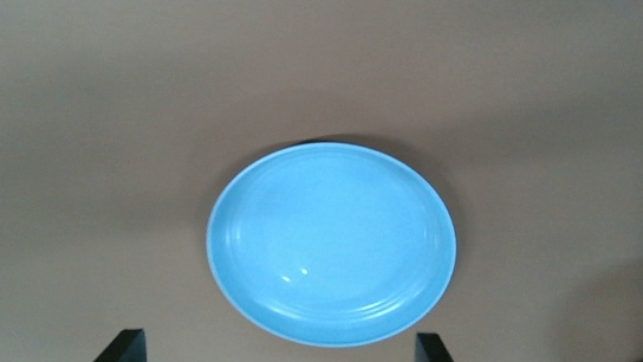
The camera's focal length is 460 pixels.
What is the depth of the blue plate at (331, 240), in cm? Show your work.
Real span: about 20.0 cm
Edges: (207, 244), (455, 244)
Span in the image = 455 - 207 = 248 px
Depth = focal length * real span / span in the image = 460 * 20.0 / 248 = 37.1 cm
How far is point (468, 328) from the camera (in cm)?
42.4
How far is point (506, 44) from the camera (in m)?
0.307
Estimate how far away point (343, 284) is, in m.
0.403
